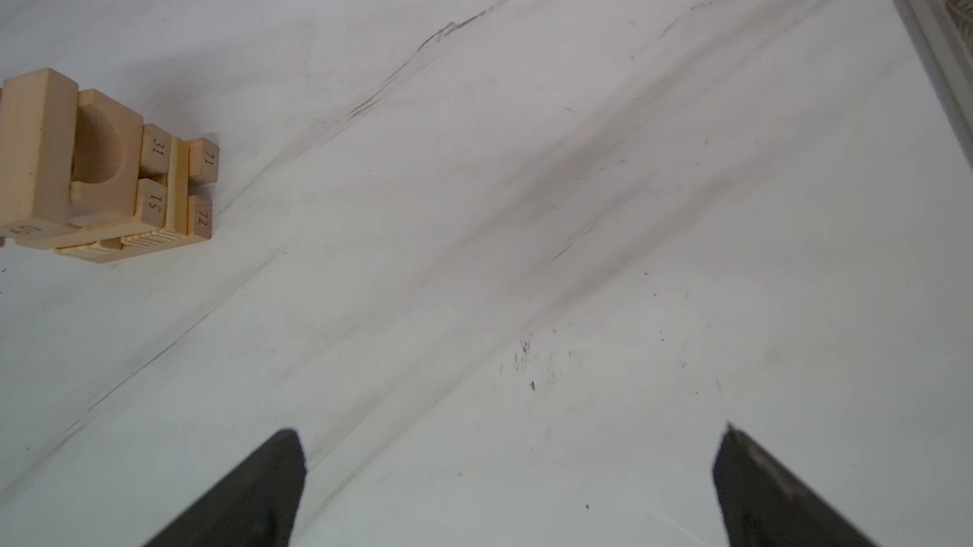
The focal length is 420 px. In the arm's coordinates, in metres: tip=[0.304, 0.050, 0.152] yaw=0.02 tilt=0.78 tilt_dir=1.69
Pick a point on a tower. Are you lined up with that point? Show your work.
Tower: at (65, 168)
Where the gripper would land if lowered straight down: (528, 397)
Gap right in the image ≈ -0.220 m
Gap up in the image ≈ 0.102 m
Image right, in the arm's axes = (cos(yaw), sin(yaw)) = (cos(0.02), sin(0.02)) = (1.000, 0.020)
Image up, in the arm's axes = (-sin(yaw), cos(yaw)) = (-0.020, 1.000)
Move = gap right × image right + gap up × image up = -0.220 × (1.000, 0.020) + 0.102 × (-0.020, 1.000) = (-0.222, 0.098) m
Target = tip + move = (0.304, 0.050) + (-0.222, 0.098) = (0.082, 0.148) m
Length of the move = √((-0.222)² + 0.098²) = 0.243 m
Lined up (within 0.02 m)? 0.243 ≥ 0.02, so no
